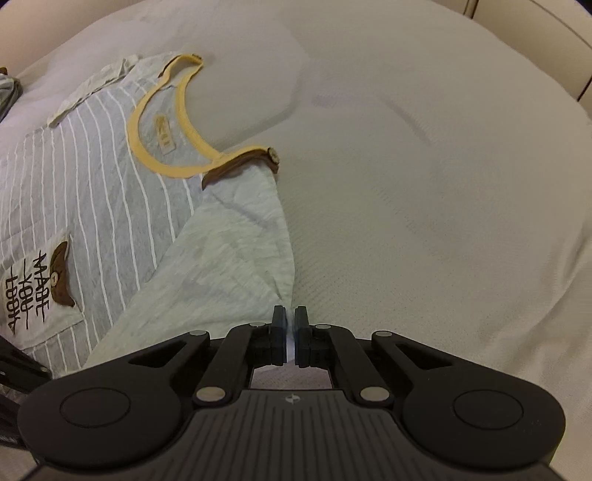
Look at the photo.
Question: Please tell me the depth of point (376, 43) as seen from the camera.
Answer: 27.4 centimetres

Question: How far apart, point to point, are the white mattress cover @ (425, 184) and point (109, 329)?
Answer: 24.3 centimetres

Question: How far from point (445, 316) is point (376, 43)?
Answer: 33.9 centimetres

Question: How long would a straight line from the grey T-shirt @ (85, 177) to point (490, 295) be?
Answer: 34.3 centimetres

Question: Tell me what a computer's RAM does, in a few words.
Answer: Temporarily stores data in use

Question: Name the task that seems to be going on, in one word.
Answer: Folding

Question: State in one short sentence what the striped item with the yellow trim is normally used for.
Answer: It is worn as clothing on the upper body.

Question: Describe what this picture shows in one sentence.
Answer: A black two-fingered gripper is holding part of a grey and white striped garment with yellow neck trim, which lies on a pale, smooth sheet-like surface.

